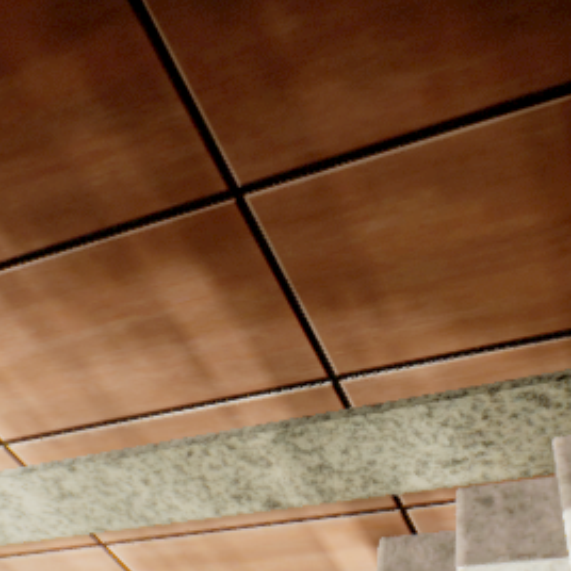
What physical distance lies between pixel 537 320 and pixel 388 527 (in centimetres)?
82

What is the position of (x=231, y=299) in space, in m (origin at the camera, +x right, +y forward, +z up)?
(-0.11, 1.46, -0.03)

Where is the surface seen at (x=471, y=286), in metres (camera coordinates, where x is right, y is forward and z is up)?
(0.37, 1.33, -0.01)

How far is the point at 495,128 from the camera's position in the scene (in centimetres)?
114

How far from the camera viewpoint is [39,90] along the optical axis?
1259 millimetres

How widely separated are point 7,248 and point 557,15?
3.76 feet

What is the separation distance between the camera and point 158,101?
1227 millimetres

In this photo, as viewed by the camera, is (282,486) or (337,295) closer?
(337,295)

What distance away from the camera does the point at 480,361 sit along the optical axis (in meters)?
1.44

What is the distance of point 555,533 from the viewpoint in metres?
1.49

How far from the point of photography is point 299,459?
1696 mm

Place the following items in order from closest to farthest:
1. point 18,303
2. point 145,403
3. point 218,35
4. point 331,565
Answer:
point 218,35, point 18,303, point 145,403, point 331,565

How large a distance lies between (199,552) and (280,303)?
3.50 feet

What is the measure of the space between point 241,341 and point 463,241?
0.55m

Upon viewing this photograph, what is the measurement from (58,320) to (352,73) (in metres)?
0.89

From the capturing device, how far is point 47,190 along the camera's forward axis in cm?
139

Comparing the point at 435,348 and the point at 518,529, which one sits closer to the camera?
the point at 435,348

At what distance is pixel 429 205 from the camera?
124 cm

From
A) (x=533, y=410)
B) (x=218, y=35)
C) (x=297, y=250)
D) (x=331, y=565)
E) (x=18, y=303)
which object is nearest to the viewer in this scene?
(x=218, y=35)

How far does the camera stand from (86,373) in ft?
5.55

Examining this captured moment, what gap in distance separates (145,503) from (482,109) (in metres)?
1.42

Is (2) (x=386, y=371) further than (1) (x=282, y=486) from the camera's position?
No

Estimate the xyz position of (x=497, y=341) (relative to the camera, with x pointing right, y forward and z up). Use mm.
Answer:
(447, 1399, -122)
